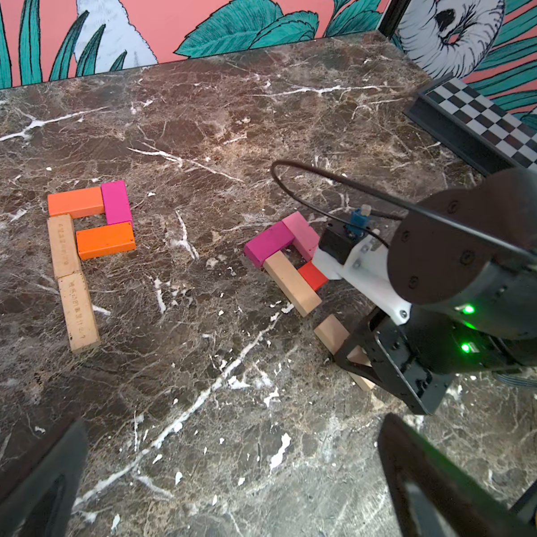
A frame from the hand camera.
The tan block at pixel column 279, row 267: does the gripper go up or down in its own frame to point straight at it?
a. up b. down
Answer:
b.
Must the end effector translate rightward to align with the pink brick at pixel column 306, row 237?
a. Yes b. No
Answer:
a.
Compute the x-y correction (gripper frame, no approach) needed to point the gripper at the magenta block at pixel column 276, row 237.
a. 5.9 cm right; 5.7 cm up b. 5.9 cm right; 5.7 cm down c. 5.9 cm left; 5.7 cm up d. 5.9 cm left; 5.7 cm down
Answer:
b.
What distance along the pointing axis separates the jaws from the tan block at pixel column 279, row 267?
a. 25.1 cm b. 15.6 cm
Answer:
a.
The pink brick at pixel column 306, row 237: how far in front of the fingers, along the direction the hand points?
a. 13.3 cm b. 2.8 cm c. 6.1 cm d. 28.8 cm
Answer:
d.
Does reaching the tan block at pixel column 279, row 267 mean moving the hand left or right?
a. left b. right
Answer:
b.
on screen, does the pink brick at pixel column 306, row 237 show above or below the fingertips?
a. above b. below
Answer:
a.
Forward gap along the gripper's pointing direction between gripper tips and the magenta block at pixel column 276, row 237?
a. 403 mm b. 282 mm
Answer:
b.
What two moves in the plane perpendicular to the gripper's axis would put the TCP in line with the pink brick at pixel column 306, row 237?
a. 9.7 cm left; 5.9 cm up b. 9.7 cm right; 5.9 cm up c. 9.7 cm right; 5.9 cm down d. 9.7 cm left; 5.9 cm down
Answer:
c.
